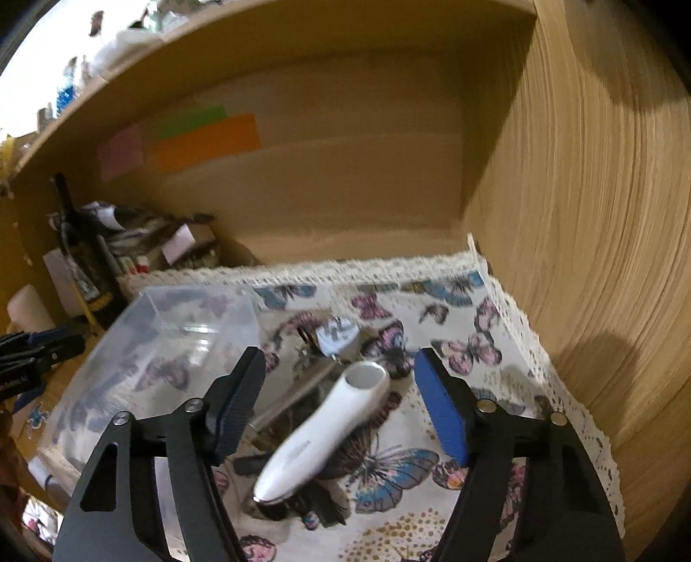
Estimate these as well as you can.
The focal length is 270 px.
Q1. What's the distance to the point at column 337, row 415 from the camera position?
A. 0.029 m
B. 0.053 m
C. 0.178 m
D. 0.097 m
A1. C.

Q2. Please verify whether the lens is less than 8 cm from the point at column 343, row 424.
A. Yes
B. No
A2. B.

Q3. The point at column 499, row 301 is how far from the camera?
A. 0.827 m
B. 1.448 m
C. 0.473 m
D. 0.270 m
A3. D.

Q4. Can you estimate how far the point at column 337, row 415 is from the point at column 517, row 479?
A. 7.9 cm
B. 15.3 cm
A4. B.

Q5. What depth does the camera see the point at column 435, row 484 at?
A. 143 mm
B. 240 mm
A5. A.

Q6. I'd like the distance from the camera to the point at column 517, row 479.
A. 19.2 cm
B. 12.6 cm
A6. B.

